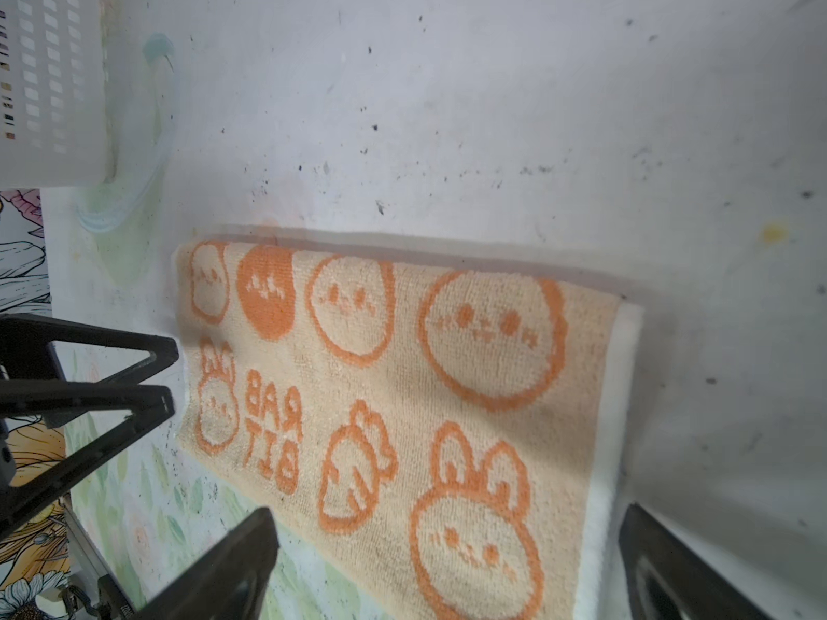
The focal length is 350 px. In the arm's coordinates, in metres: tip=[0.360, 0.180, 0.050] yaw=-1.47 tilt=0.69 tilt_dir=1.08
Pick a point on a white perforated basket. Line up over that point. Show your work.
White perforated basket: pixel (33, 132)
Going straight down, the gripper lands at: (487, 482)
Offset right in the image ≈ -0.354 m
Offset up in the image ≈ 0.169 m
Image right, in the arm's axes = (cos(yaw), sin(yaw)) = (cos(-1.47), sin(-1.47)) = (0.101, -0.995)
Image up, in the arm's axes = (-sin(yaw), cos(yaw)) = (0.995, 0.101)
Move = offset right × image right + offset up × image up = -0.354 × (0.101, -0.995) + 0.169 × (0.995, 0.101) = (0.132, 0.369) m
Goal = tip + move = (0.360, 0.180) + (0.132, 0.369) = (0.492, 0.549) m
Length of the move = √(0.132² + 0.369²) = 0.392 m
Lined up to begin with (within 0.02 m)? 0.392 ≥ 0.02, so no
